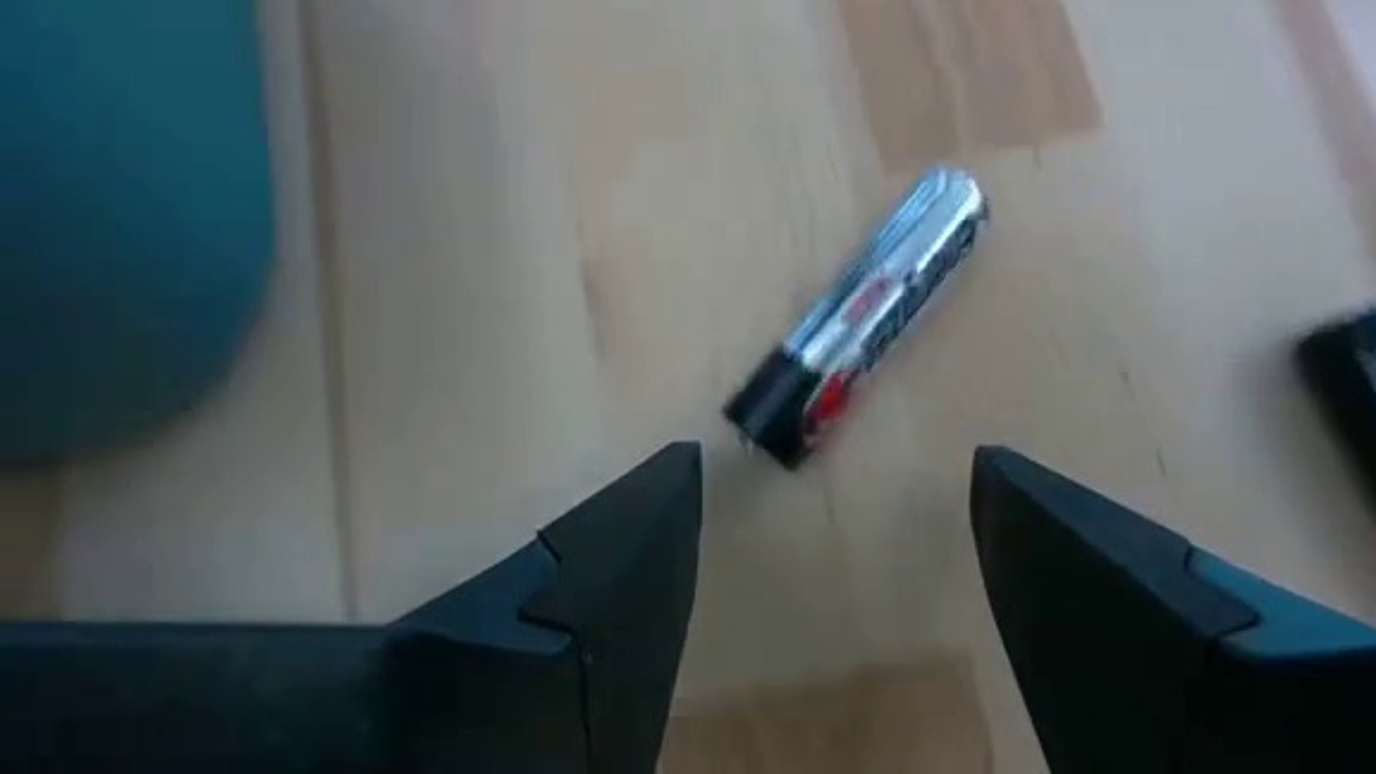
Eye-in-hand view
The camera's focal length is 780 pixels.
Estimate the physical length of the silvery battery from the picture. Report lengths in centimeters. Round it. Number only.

5

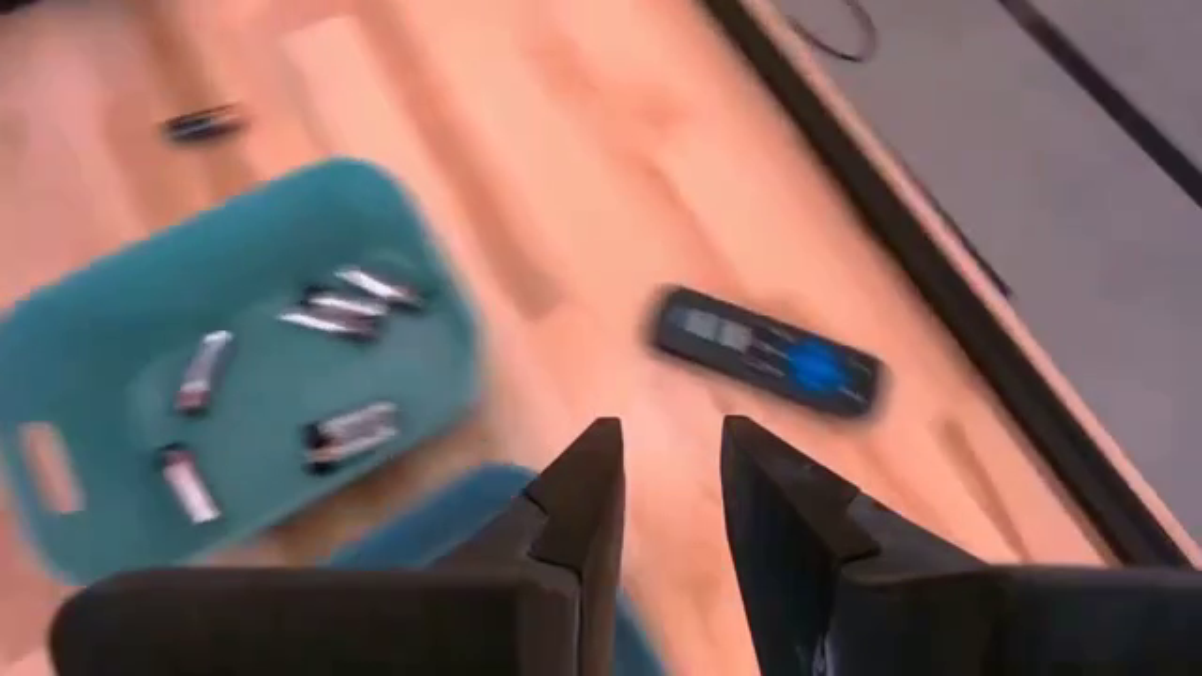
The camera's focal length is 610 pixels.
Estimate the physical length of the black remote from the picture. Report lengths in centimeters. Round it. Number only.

13

